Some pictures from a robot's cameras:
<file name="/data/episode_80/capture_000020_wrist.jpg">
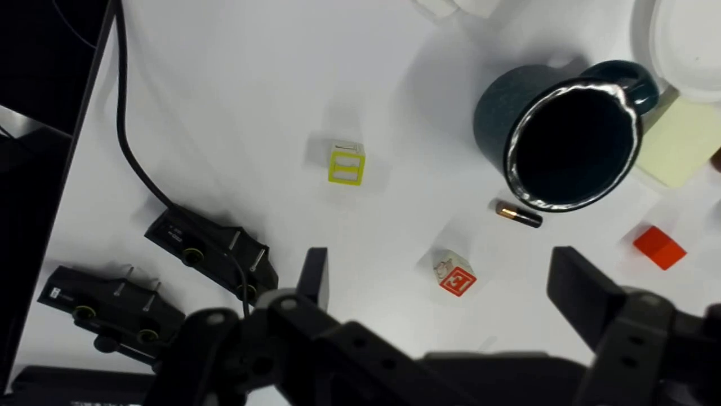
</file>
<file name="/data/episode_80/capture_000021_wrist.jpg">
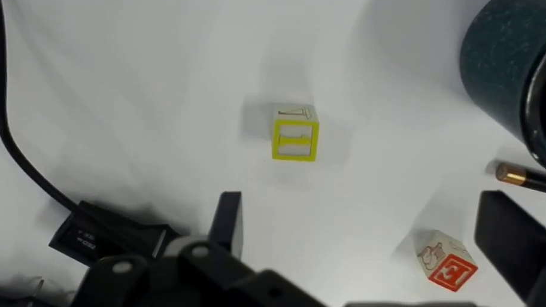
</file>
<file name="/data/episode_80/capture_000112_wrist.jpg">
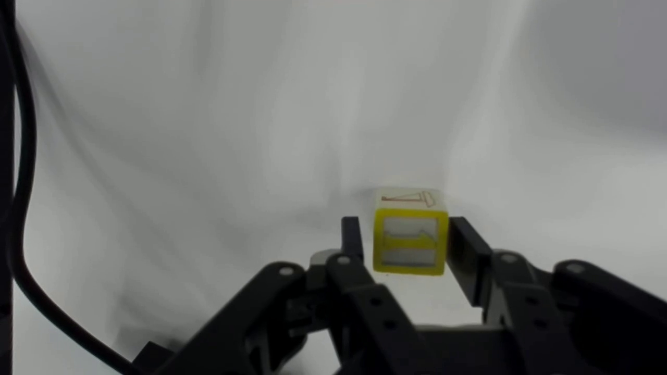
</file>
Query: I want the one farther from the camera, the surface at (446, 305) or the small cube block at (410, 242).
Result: surface at (446, 305)
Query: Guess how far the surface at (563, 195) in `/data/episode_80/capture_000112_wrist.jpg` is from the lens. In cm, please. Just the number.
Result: 17.5
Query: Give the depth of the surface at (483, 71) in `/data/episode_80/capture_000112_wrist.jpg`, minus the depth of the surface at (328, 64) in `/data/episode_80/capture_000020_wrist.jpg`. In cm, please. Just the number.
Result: -18.7
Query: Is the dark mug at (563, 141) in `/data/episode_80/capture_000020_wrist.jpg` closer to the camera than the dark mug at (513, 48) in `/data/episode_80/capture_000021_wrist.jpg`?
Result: no
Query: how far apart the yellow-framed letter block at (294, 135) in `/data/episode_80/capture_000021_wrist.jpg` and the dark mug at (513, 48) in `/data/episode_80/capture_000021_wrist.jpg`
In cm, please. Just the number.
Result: 13.9
